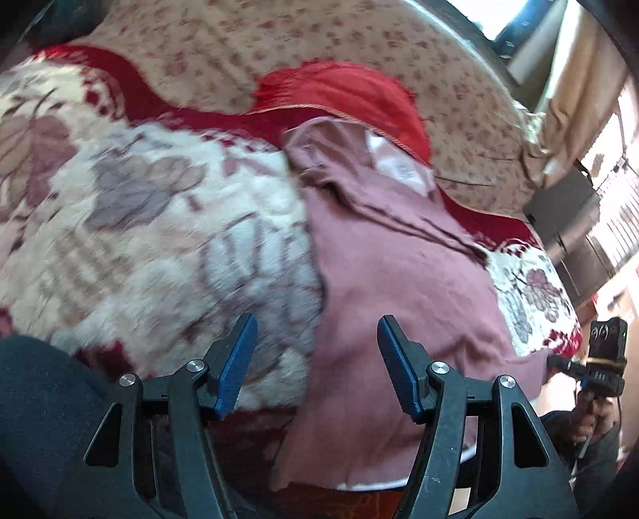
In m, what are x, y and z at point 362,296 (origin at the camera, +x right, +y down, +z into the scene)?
(0.039, 0.030, 0.207)

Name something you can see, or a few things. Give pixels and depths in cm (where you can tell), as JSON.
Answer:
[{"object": "dusty-pink garment", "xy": [399, 280], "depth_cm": 25.1}, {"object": "red cushion", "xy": [352, 100], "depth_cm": 38.2}, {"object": "beige floral cover", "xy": [248, 52]}, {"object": "white label", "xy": [395, 166], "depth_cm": 39.6}]

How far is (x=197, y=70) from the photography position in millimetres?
357

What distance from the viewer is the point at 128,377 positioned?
61 millimetres

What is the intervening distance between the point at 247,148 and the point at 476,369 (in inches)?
16.31

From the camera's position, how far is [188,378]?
0.067 meters

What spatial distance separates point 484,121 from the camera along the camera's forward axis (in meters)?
0.568

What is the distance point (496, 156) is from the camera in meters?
0.658

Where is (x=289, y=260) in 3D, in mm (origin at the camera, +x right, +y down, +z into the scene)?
(-22, -1, 199)

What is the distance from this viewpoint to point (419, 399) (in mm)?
65

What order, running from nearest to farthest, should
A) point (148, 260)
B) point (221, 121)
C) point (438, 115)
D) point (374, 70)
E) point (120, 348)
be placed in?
1. point (120, 348)
2. point (148, 260)
3. point (221, 121)
4. point (374, 70)
5. point (438, 115)

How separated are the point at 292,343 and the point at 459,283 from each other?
268 mm

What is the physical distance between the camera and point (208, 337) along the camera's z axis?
0.481ft

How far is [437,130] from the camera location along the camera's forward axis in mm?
574

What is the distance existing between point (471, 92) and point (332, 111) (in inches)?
21.06

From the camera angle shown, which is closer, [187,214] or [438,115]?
[187,214]

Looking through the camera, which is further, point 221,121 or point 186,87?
point 186,87

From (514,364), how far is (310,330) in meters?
0.388
